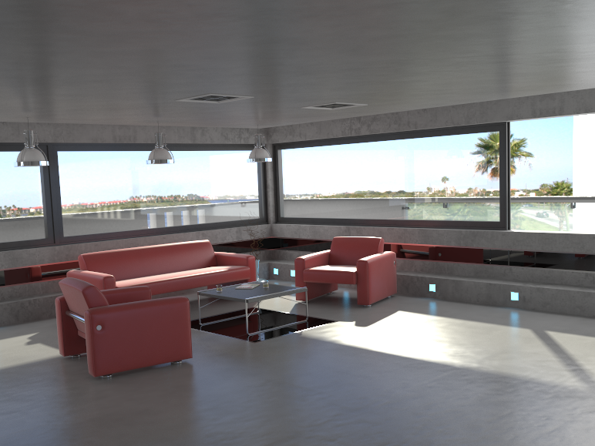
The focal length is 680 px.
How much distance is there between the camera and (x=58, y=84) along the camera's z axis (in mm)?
5474

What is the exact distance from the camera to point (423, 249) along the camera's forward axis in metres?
10.5

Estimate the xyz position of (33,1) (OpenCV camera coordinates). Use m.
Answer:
(-1.17, -0.98, 3.03)

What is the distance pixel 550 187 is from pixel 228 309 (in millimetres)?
18470

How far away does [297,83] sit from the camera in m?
6.07

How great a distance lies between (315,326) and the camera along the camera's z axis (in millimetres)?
8340

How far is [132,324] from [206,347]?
1.23 meters

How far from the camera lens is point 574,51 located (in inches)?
198

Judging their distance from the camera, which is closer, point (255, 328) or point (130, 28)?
point (130, 28)

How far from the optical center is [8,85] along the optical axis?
544 centimetres

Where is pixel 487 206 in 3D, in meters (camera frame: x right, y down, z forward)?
(2.71, -0.24, 9.87)

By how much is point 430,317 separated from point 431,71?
3826 millimetres

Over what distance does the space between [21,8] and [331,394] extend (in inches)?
152

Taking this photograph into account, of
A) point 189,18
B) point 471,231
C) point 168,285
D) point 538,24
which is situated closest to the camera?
point 189,18

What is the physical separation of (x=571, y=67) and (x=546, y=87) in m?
1.42

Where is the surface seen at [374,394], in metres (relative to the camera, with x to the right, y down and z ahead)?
(0.64, 1.43, 5.66)

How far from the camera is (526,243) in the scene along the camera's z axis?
9.29 metres

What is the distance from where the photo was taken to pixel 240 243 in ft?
40.4

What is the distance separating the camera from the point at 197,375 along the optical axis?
20.9ft

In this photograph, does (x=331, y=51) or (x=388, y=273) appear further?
(x=388, y=273)

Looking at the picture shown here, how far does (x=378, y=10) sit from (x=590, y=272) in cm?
639

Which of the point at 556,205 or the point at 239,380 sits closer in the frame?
the point at 239,380

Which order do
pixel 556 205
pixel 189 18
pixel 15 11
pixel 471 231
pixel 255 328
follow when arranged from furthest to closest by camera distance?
pixel 556 205
pixel 471 231
pixel 255 328
pixel 189 18
pixel 15 11
